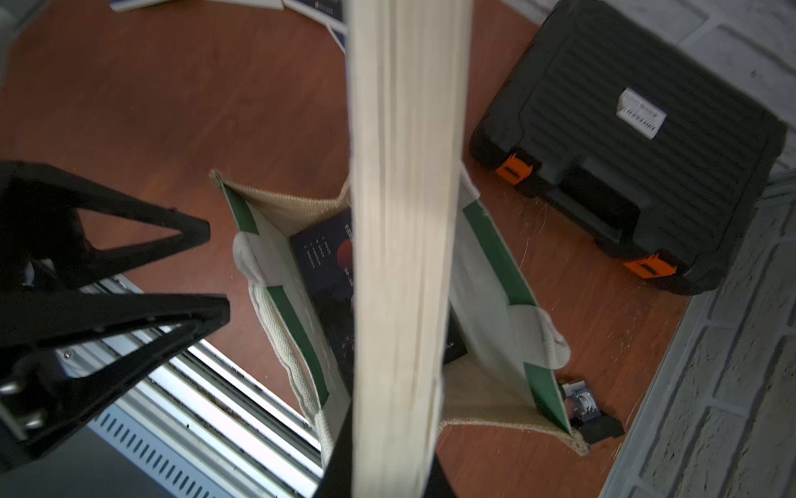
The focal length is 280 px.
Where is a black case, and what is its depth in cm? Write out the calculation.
Location: (625, 150)
Endpoints: (582, 228), (692, 58)
Span in pixels = sqrt((692 - 582)^2 + (228 - 58)^2) = 202 px
Actual span ≈ 27.7 cm
Distance from the camera = focal length * actual span / span in pixels = 280 * 27.7 / 202 = 38.4 cm
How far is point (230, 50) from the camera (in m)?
0.44
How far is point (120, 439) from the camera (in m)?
0.38
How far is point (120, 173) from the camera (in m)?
0.41
